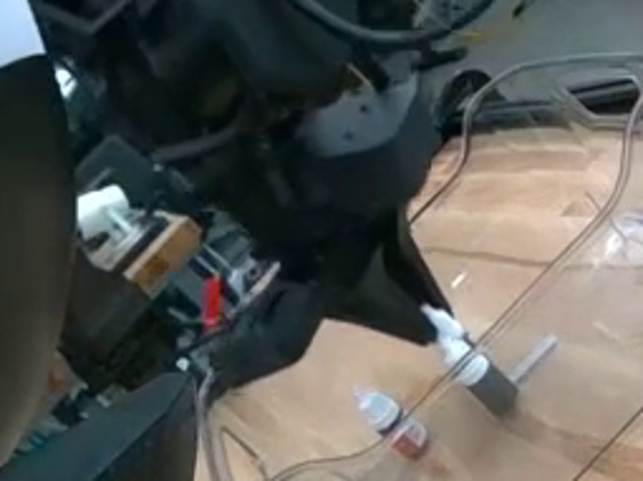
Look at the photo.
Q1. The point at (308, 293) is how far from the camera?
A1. about 14.3 inches

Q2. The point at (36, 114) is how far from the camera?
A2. about 5.3 inches

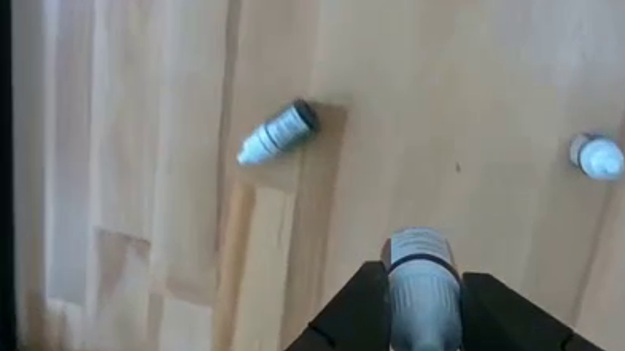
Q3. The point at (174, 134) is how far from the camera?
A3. about 12.1 inches

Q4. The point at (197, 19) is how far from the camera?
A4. about 11.5 inches

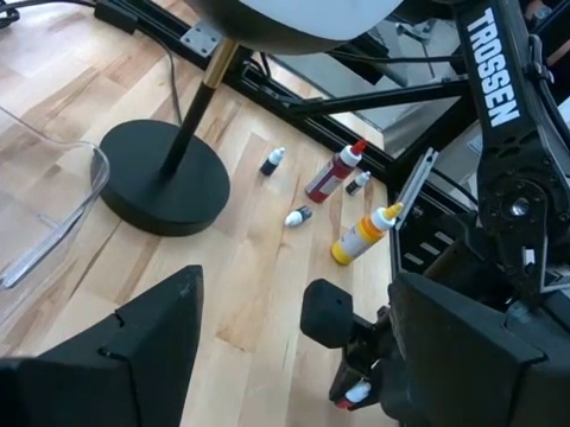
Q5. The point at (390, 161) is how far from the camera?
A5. about 29.2 inches

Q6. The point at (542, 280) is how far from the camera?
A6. about 10.2 inches

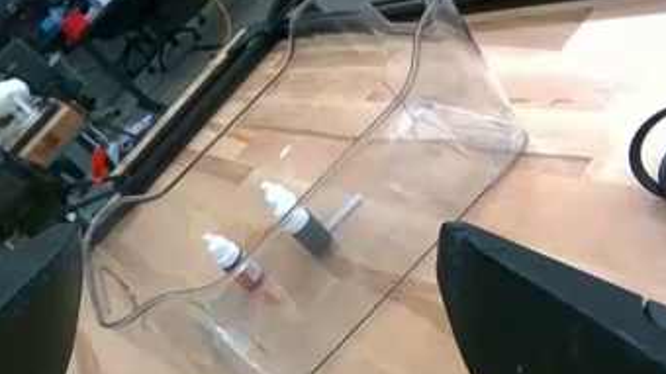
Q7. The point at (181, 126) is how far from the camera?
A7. about 30.4 inches

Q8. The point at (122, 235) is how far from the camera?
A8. about 27.7 inches

